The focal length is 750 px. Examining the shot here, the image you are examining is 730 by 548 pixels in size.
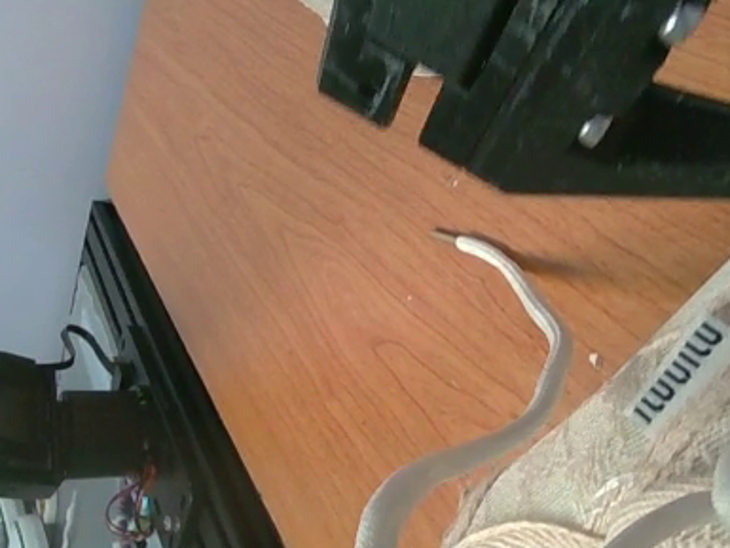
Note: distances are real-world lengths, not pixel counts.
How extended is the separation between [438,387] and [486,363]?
0.090 feet

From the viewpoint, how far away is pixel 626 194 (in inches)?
4.56

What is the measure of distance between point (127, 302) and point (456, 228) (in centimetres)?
41.3

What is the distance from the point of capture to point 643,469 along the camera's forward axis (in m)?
0.131

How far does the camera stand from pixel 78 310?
29.82 inches

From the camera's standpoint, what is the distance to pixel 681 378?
0.132 meters

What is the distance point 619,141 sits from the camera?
0.114m

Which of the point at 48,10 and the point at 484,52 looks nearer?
the point at 484,52

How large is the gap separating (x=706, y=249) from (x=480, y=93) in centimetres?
11.7

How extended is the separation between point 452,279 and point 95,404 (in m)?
0.327

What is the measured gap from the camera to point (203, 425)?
1.541 feet

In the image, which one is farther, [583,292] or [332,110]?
[332,110]

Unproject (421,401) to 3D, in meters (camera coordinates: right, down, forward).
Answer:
(0.022, 0.050, 0.286)

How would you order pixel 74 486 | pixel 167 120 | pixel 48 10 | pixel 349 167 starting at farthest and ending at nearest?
1. pixel 74 486
2. pixel 48 10
3. pixel 167 120
4. pixel 349 167

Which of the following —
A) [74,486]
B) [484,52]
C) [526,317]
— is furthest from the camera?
[74,486]

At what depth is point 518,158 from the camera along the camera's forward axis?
0.113 m

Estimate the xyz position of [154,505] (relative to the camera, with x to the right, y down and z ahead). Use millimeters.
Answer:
(-148, 163, 510)

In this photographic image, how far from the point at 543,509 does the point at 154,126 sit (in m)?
0.520

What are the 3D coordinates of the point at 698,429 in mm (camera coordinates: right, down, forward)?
(58, 27, 126)

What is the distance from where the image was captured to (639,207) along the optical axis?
0.214 metres

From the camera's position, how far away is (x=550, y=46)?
0.094m

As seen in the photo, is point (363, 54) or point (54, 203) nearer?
point (363, 54)

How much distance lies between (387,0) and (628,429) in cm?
8.7
